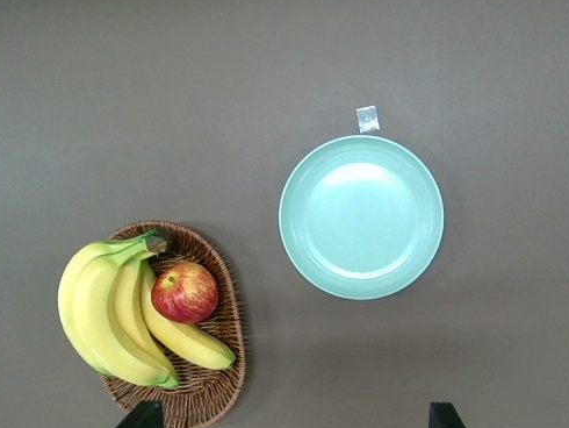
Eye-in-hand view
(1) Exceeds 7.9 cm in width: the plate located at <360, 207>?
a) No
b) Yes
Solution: b) Yes
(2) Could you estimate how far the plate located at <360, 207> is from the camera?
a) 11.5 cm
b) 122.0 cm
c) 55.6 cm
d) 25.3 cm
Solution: c) 55.6 cm
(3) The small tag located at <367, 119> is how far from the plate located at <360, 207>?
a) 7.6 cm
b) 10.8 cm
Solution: b) 10.8 cm
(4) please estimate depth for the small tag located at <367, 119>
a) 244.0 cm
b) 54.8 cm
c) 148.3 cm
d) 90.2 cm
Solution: b) 54.8 cm
